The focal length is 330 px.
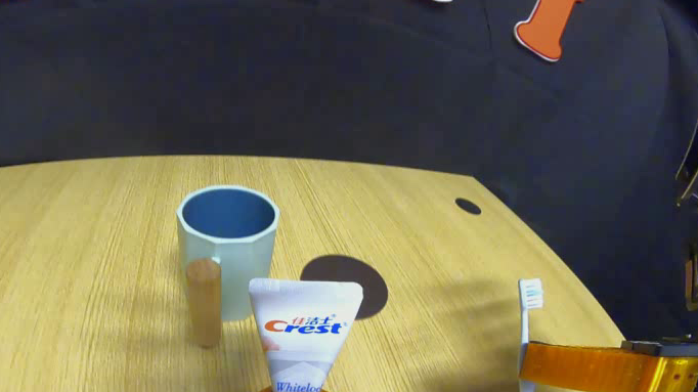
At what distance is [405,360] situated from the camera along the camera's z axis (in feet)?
0.848

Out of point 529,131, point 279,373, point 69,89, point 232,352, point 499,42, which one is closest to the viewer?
point 279,373

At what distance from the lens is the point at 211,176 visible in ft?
1.495

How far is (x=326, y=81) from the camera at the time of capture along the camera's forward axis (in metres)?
0.492

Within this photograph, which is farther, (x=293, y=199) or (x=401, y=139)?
(x=401, y=139)

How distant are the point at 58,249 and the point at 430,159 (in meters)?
0.648

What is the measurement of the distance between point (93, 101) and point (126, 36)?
13.2cm

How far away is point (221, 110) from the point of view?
0.472 metres

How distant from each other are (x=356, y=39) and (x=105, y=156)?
46.2 cm

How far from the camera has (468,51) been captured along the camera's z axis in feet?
1.671

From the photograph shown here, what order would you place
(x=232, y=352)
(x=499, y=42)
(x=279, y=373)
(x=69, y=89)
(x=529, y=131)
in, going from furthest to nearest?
1. (x=529, y=131)
2. (x=499, y=42)
3. (x=69, y=89)
4. (x=232, y=352)
5. (x=279, y=373)

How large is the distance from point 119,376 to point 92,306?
8.1 centimetres

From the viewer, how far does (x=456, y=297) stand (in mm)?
355

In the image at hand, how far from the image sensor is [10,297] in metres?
0.168

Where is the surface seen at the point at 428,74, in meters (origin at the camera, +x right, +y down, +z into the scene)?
(0.145, -0.243, 0.527)

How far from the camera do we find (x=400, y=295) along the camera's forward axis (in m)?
0.335

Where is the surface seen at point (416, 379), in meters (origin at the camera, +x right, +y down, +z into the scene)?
(0.067, 0.176, 0.241)

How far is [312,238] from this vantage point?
0.381 m

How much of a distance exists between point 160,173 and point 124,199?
0.088 meters

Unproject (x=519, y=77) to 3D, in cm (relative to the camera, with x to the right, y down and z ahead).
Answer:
(35.7, -28.8, 56.8)

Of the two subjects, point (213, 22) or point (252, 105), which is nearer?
point (213, 22)

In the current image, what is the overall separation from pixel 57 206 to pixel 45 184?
3.55 inches

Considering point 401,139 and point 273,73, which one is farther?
point 401,139
